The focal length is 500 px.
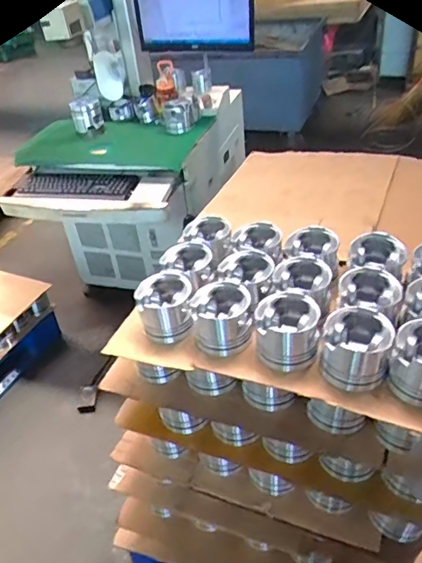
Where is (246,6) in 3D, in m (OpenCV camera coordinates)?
(0.117, -0.901, 1.650)

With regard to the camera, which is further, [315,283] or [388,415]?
[315,283]

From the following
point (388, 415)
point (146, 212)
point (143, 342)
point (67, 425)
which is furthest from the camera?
point (67, 425)

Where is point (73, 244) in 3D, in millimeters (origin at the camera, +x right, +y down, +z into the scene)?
(-657, -177, 2359)

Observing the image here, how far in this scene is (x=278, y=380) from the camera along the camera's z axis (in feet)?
2.927

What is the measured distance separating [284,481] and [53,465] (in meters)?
1.052

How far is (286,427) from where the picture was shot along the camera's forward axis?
3.103 feet

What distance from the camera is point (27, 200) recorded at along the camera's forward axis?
5.924ft

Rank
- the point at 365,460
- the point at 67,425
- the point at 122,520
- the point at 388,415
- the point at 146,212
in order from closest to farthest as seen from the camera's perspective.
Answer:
the point at 388,415
the point at 365,460
the point at 122,520
the point at 146,212
the point at 67,425

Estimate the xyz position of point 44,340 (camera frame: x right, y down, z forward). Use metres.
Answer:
(-0.721, 0.253, 2.123)

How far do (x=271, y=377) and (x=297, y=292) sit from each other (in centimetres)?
16.9

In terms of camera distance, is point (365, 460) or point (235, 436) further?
point (235, 436)

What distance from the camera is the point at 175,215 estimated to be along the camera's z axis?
1.911 m

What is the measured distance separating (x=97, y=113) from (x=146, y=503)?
137.7 centimetres

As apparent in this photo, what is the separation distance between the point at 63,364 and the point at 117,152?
3.113 ft

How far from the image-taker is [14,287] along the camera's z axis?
6.812 feet

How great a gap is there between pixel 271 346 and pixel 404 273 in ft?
1.079

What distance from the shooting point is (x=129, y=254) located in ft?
7.359

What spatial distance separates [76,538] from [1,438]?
53.8 cm

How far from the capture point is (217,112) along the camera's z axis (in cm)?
198.7

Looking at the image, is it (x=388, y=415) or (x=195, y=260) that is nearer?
(x=388, y=415)

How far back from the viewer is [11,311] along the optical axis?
2.068 m

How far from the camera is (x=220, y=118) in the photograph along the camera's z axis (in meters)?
2.019
